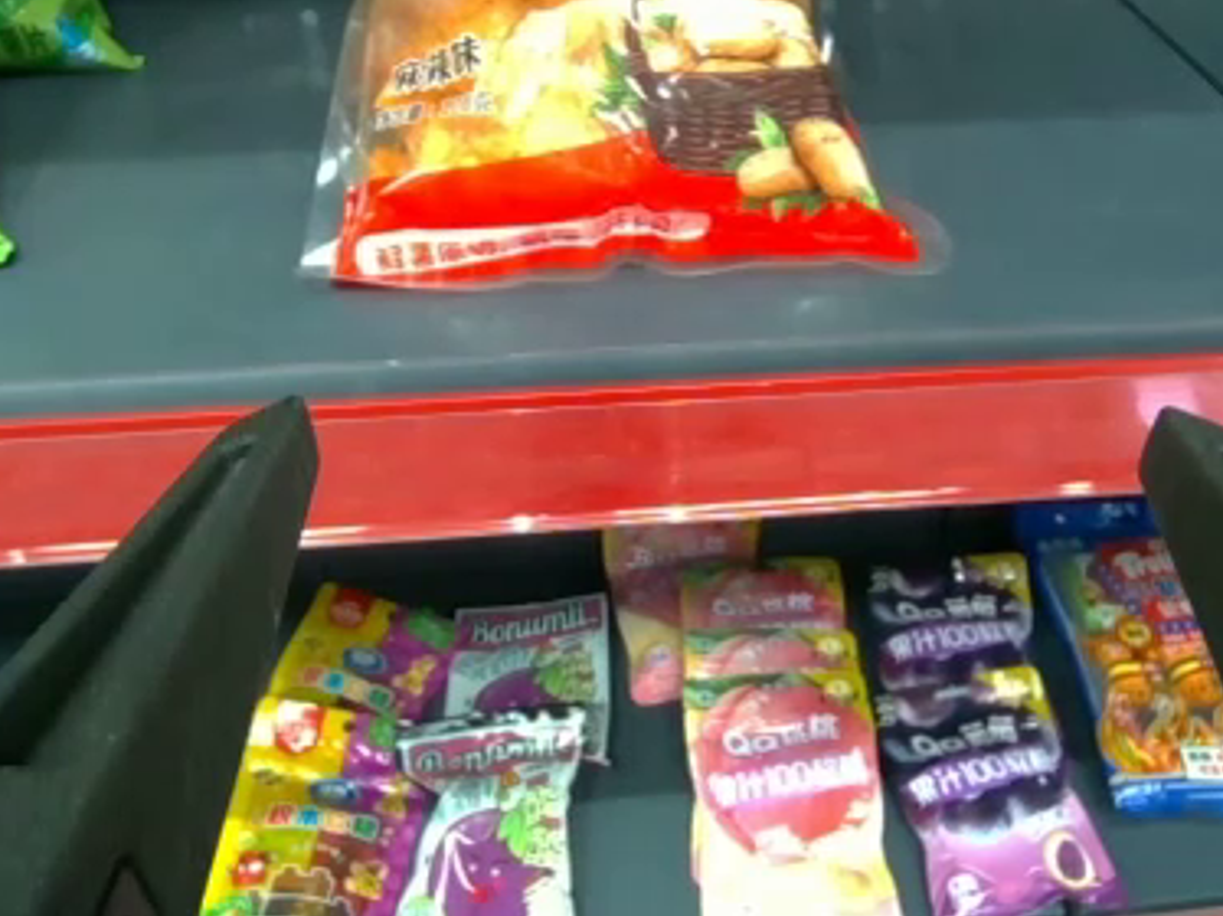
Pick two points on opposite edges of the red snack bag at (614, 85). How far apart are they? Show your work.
Physical size ≈ 15.1 cm
Edge pixels: (341, 85), (832, 85)
Apparent size = 832 − 341 = 491 px
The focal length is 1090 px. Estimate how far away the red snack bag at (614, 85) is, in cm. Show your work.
Distance from the camera = focal length × physical size / apparent size = 1090 × 15.1 / 491 = 33.5 cm
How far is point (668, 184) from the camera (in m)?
0.32
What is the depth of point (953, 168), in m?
0.38
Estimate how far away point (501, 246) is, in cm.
32.5
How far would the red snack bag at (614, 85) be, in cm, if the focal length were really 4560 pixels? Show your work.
Distance from the camera = focal length × physical size / apparent size = 4560 × 15.1 / 491 = 140.2 cm
